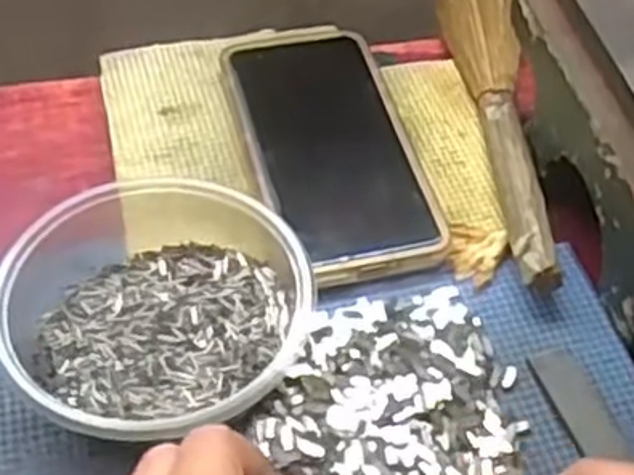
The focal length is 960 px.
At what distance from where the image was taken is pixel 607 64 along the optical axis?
40.6cm

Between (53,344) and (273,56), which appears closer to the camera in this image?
(53,344)

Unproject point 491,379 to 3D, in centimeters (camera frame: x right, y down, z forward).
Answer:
(7.1, 5.7, 38.7)

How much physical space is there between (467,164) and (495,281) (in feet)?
0.25

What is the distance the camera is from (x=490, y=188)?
45.8 cm

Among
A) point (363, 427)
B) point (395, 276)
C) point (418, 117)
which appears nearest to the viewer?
point (363, 427)

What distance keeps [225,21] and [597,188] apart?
14.26 inches

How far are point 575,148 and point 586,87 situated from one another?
0.03m

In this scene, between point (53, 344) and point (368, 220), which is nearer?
point (53, 344)

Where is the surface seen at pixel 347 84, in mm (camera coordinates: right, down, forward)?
(16, -77, 488)

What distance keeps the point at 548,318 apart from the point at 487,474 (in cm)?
8.3

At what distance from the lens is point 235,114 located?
47.7 cm

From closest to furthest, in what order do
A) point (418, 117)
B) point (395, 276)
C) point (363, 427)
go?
1. point (363, 427)
2. point (395, 276)
3. point (418, 117)

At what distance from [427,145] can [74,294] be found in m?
0.19

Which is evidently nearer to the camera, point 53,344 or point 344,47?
point 53,344

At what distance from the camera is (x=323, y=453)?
0.35 metres

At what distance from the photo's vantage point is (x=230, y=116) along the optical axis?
0.48 meters

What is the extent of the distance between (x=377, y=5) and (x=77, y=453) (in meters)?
0.42

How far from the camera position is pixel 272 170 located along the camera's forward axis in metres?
0.45

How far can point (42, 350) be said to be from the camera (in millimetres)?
367

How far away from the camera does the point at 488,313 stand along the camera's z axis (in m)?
0.41

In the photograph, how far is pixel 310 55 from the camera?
505mm

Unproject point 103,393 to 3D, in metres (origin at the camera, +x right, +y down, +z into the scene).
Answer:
(-0.077, 0.057, 0.351)
